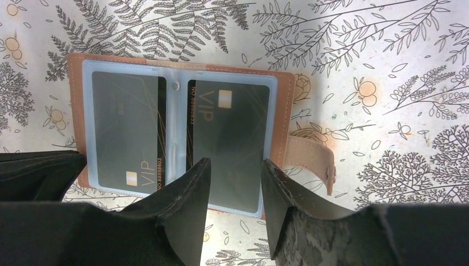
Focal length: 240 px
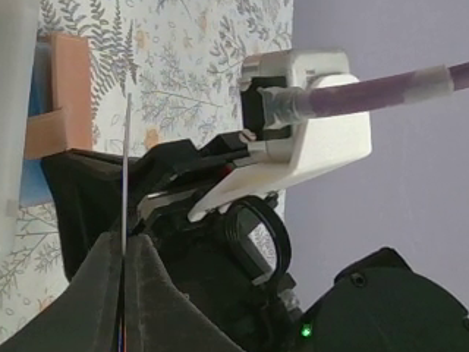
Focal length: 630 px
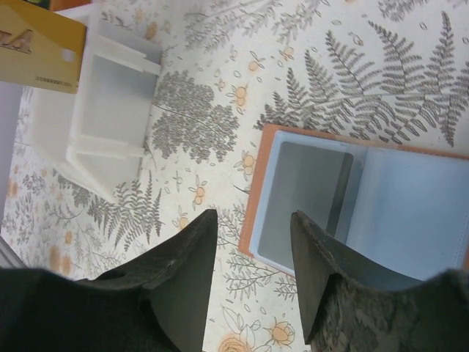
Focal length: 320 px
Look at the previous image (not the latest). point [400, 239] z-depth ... 32.3 inches.
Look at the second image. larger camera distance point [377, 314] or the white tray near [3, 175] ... The white tray near [3, 175].
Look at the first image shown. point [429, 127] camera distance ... 6.0 inches.
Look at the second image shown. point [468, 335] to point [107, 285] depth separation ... 3.6 inches.
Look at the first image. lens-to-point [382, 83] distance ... 5.9 inches.
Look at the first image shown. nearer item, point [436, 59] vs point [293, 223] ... Point [293, 223].
